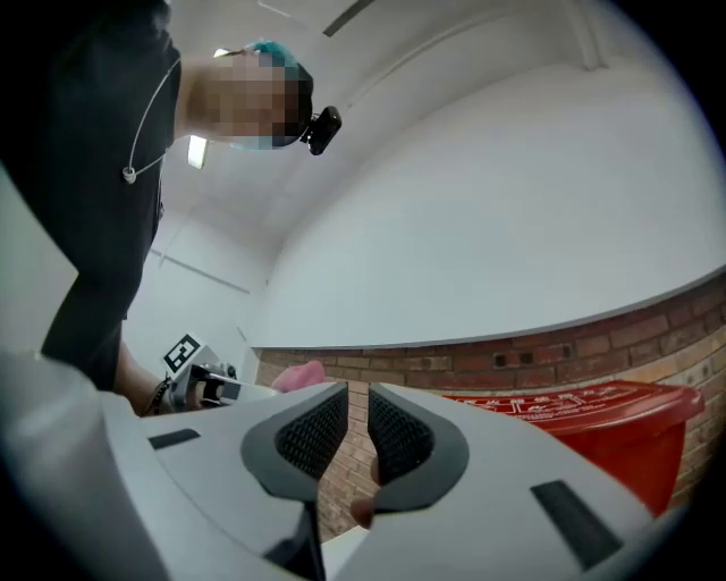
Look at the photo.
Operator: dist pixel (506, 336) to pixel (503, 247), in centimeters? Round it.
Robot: ~24 centimeters
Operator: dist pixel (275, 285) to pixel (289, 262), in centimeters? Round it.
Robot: ~37 centimeters
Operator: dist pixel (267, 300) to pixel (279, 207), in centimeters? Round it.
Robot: ~131 centimeters
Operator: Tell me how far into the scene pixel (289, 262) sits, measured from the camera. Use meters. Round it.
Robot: ~1.83 meters
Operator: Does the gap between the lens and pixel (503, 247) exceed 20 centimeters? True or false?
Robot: true
